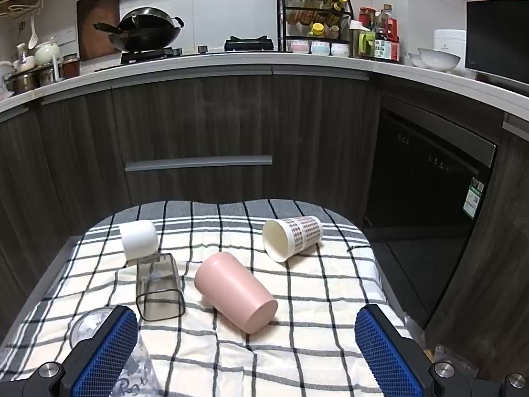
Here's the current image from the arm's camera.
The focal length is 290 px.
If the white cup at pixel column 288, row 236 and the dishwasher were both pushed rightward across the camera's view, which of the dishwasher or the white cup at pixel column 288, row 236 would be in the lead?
the dishwasher

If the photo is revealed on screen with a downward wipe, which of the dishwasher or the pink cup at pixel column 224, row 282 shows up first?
the dishwasher

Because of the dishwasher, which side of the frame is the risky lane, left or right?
right

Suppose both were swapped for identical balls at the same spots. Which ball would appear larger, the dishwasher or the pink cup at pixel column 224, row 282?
the pink cup

